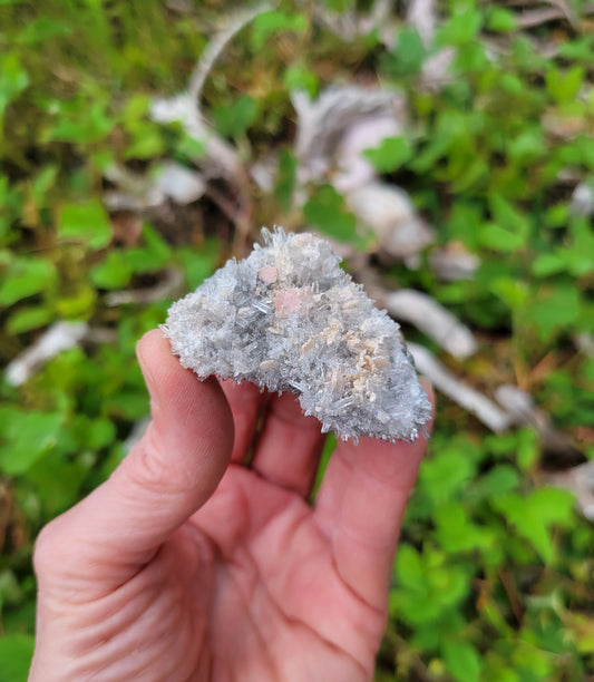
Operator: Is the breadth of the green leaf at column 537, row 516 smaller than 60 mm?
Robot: yes
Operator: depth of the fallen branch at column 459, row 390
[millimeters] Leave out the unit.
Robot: 527
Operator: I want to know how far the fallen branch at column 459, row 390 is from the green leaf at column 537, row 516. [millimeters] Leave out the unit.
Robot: 100
